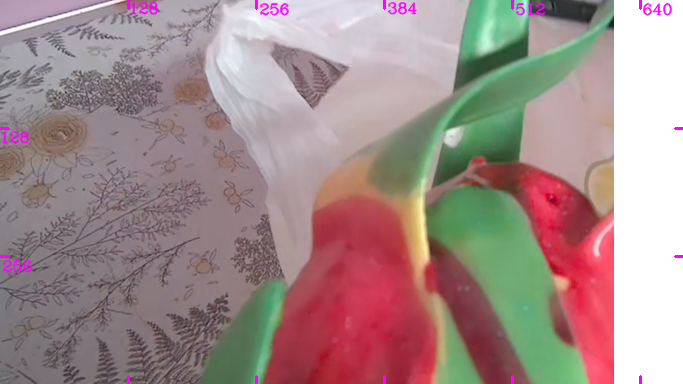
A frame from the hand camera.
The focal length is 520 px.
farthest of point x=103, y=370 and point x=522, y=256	Point x=103, y=370.
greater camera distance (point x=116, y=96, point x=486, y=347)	Point x=116, y=96.
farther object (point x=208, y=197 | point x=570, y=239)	Point x=208, y=197.
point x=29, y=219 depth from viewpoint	0.46 m.
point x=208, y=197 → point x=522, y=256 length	0.41 m.
